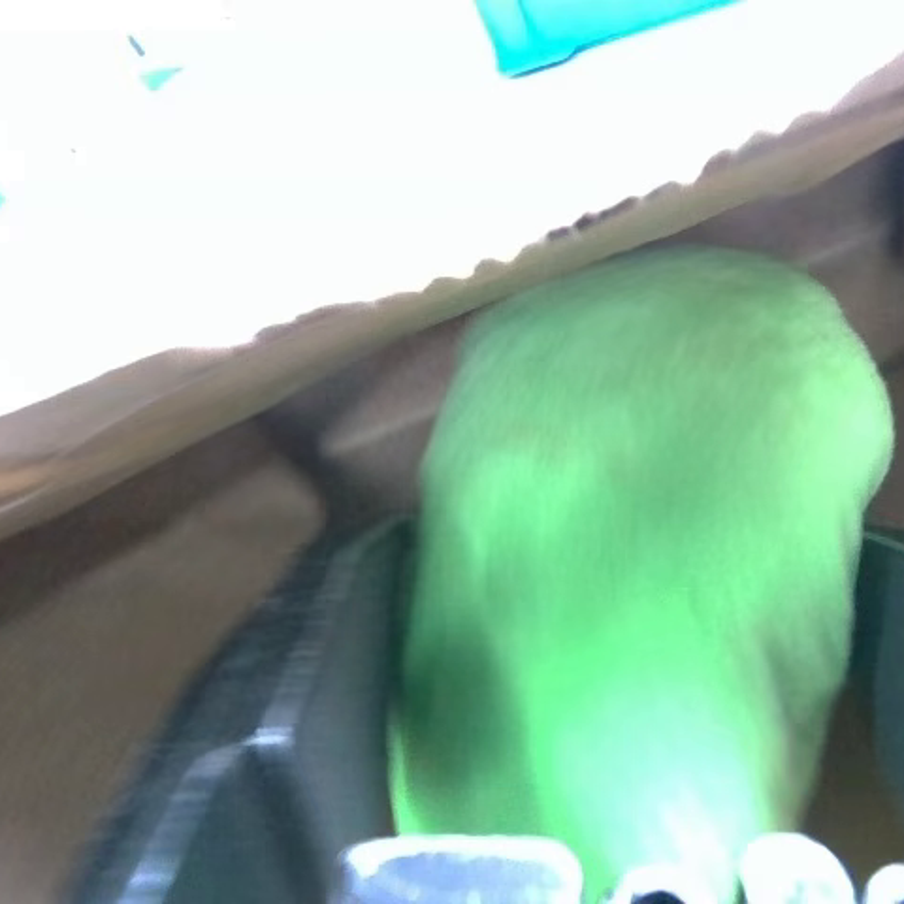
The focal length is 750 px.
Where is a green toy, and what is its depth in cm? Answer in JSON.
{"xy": [643, 567], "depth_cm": 7.5}
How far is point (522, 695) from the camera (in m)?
0.07
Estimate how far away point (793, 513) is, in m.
0.08
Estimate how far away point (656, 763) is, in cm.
6.8
